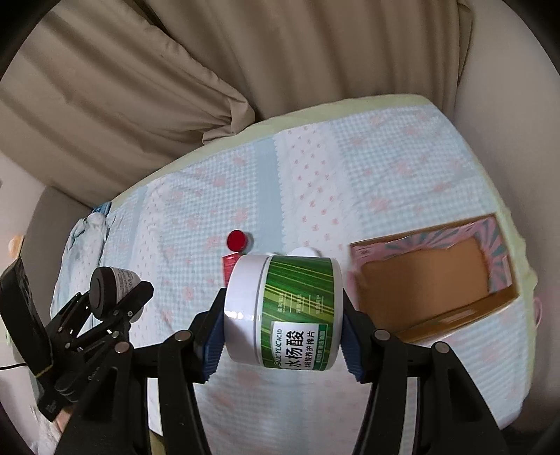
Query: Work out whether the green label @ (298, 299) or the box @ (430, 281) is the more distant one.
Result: The box
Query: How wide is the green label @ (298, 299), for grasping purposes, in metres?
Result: About 0.031 m
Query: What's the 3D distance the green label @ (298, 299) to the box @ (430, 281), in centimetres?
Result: About 38.1 cm
